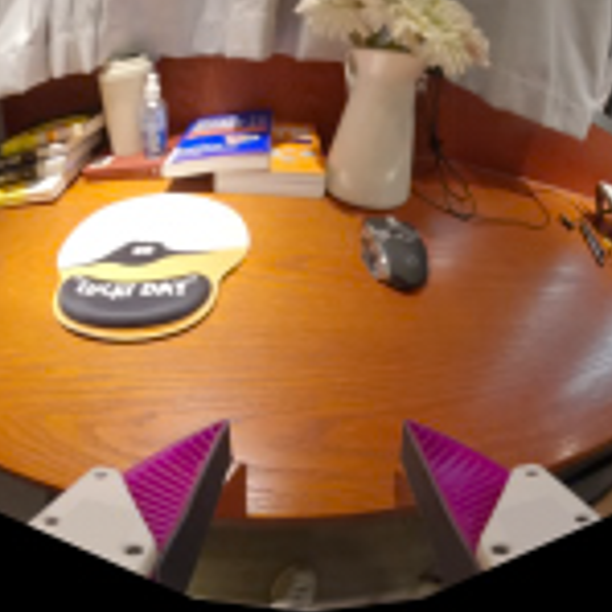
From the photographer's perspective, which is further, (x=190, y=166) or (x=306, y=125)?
(x=306, y=125)

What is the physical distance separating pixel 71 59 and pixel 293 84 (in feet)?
1.556

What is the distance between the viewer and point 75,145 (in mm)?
552

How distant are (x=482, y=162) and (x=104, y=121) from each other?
88.5 centimetres

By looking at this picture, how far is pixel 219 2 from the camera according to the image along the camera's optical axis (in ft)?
1.493

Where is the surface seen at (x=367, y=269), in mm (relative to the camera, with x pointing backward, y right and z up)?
(-427, 74, 44)

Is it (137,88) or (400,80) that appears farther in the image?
(137,88)

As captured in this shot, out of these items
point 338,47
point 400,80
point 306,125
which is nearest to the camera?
point 400,80

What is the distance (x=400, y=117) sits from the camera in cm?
45.7

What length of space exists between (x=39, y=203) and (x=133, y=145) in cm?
22.0

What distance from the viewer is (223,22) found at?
1.579ft

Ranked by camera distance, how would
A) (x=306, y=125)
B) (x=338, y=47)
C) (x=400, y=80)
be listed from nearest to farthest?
(x=400, y=80)
(x=338, y=47)
(x=306, y=125)

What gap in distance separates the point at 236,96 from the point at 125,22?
303mm

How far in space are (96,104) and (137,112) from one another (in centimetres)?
21.0

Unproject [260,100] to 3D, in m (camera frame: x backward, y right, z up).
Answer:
(-0.665, -0.096, 0.430)

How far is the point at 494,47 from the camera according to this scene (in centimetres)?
51.2

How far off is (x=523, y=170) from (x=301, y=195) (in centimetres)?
63.3

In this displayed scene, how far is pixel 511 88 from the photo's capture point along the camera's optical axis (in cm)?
56.9

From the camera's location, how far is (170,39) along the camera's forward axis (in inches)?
20.00

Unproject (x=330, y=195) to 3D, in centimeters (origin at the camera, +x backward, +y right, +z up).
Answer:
(-55.6, 3.9, 17.7)

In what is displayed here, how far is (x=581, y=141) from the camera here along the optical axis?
68.1cm

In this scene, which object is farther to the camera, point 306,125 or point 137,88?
point 306,125

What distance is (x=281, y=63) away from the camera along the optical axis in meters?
0.609
